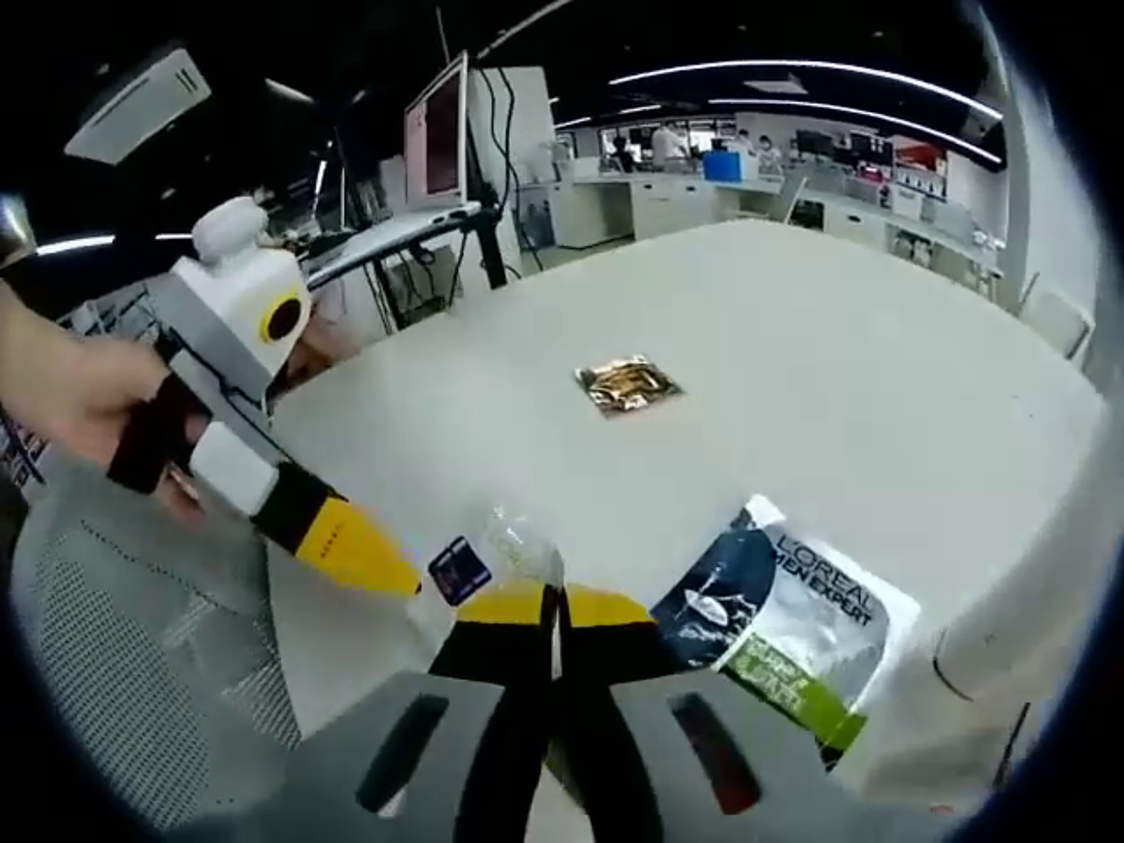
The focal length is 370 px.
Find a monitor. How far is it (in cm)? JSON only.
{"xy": [439, 150], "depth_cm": 44.5}
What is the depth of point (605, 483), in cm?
20.8
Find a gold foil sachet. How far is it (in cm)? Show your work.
Pixel: (627, 383)
Edges: (586, 395), (667, 375)
Span in pixels = sqrt((667 - 586)**2 + (395 - 375)**2) = 83 px
True span ~ 6.7 cm
Depth = focal length * true span / span in pixels = 370 * 6.7 / 83 = 29.9 cm
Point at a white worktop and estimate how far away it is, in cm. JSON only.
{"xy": [843, 352], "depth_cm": 27.0}
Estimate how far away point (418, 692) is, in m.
0.050
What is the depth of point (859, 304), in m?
0.345
